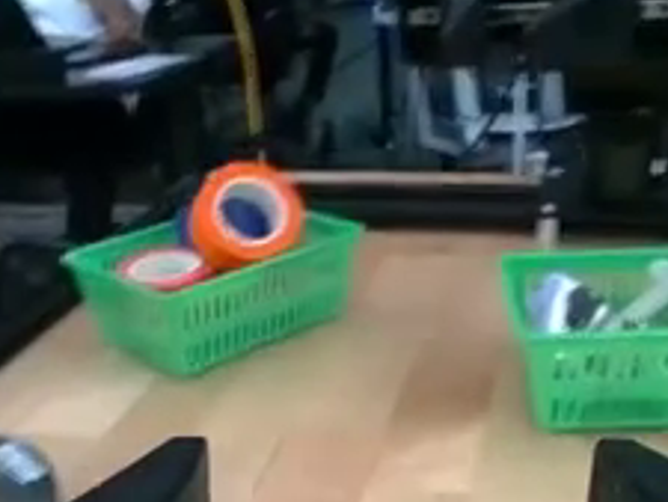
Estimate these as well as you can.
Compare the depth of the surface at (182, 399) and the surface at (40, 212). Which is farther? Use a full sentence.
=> Looking at the surface at (182, 399) and the surface at (40, 212), the one further back is the surface at (40, 212).
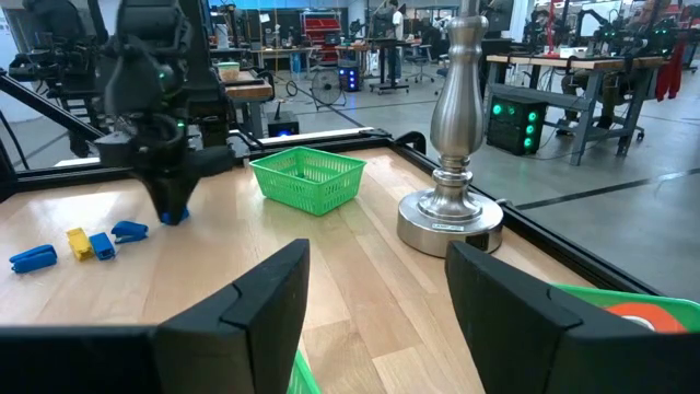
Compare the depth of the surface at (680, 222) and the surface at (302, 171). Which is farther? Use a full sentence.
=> Looking at the surface at (680, 222) and the surface at (302, 171), the one further back is the surface at (680, 222).
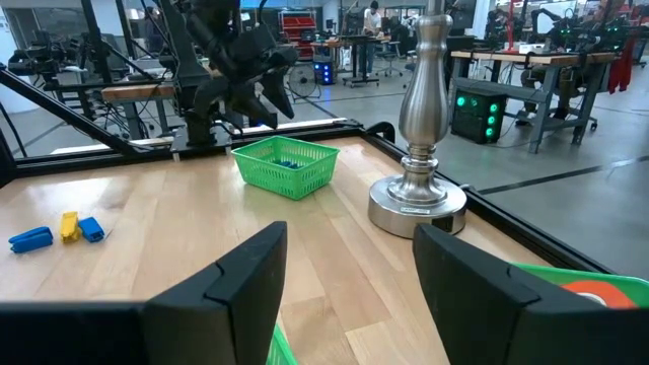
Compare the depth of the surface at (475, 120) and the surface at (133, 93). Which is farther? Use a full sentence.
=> Looking at the surface at (475, 120) and the surface at (133, 93), the one further back is the surface at (475, 120).
